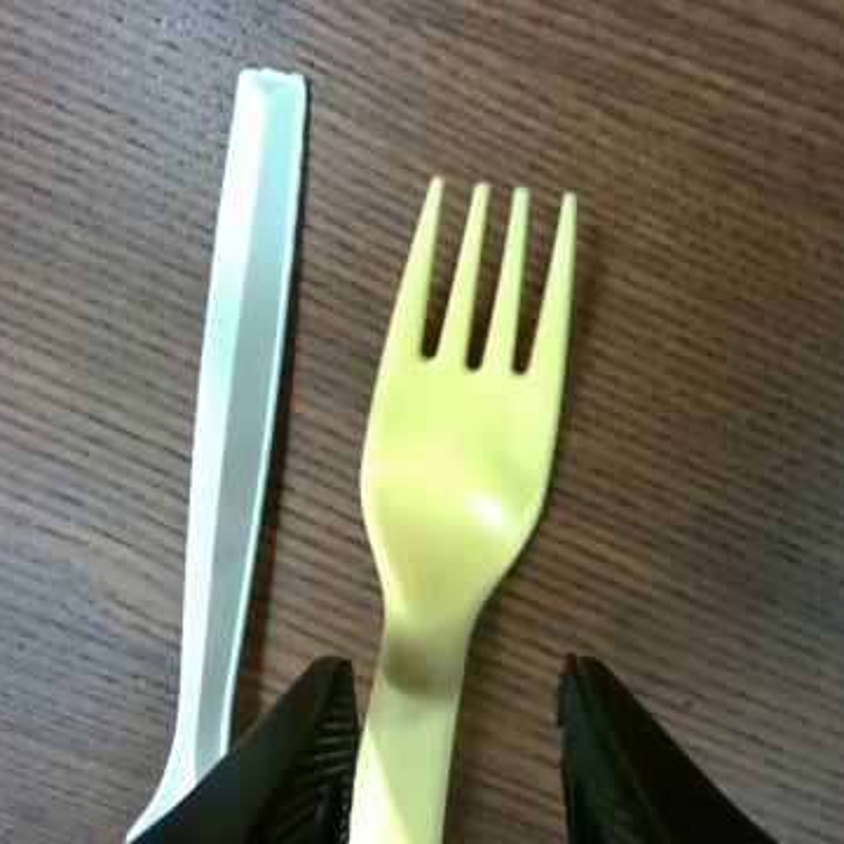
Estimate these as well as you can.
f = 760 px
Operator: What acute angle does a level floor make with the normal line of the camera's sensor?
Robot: 75°
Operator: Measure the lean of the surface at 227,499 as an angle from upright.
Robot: 88°
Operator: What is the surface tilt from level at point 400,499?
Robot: 2°
